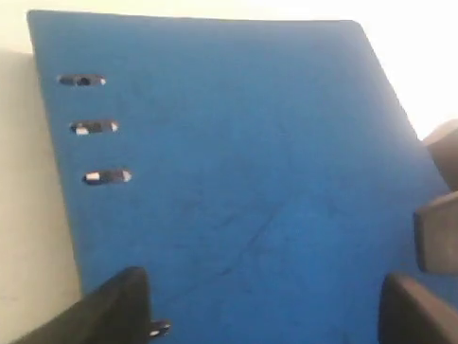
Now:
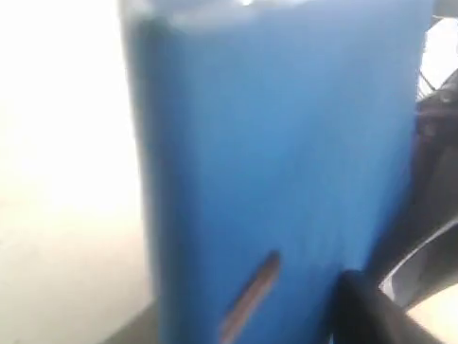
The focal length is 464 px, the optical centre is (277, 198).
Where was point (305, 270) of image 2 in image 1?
moved
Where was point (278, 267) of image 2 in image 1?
moved
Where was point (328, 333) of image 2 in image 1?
on the gripper
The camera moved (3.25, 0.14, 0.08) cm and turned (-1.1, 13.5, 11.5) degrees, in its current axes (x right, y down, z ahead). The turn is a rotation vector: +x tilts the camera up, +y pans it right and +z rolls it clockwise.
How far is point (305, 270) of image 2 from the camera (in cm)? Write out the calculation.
In image 1: it moved, so can't triangulate
Depth ≈ 9.2 cm
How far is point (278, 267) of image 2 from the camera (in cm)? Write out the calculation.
In image 1: it moved, so can't triangulate
Depth ≈ 8.1 cm
